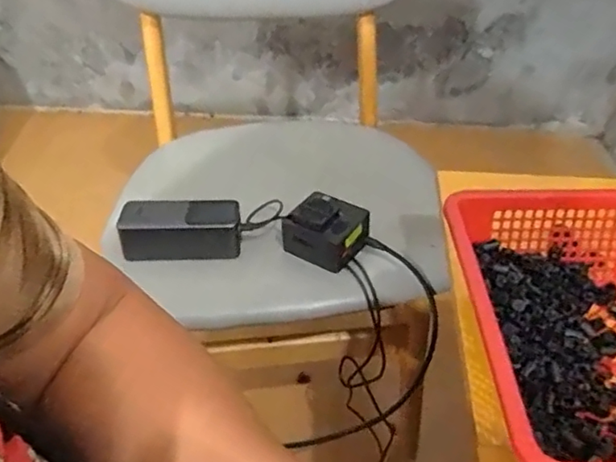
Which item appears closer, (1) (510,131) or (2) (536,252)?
(2) (536,252)

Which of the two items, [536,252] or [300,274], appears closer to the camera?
[536,252]

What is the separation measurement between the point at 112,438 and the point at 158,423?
21mm

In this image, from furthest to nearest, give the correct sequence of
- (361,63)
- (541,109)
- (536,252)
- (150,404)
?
(541,109) > (361,63) > (536,252) > (150,404)

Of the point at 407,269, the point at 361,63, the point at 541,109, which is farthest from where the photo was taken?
the point at 541,109

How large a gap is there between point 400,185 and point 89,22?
1154 mm

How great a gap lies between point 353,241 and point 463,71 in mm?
1086

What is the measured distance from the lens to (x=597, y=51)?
1457 mm

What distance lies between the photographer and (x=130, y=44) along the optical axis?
59.94 inches

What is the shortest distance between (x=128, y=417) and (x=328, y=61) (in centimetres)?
136.8

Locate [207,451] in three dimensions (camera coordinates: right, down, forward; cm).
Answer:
(-4.6, 10.1, 25.9)

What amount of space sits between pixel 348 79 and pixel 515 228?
3.862ft

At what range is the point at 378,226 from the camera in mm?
700

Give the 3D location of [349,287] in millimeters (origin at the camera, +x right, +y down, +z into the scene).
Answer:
(45, 62, 612)

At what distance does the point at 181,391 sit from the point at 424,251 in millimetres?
432

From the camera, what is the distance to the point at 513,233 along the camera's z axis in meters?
0.438

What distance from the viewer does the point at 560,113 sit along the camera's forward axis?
1565 mm

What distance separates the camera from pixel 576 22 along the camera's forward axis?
1422 millimetres

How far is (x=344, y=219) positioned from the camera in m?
0.627

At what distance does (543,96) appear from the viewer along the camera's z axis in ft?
5.114

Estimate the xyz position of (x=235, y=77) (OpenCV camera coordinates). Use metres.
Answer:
(-0.198, -0.420, 1.551)

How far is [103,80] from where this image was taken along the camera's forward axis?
1.644 metres

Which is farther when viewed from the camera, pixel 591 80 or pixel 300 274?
pixel 591 80
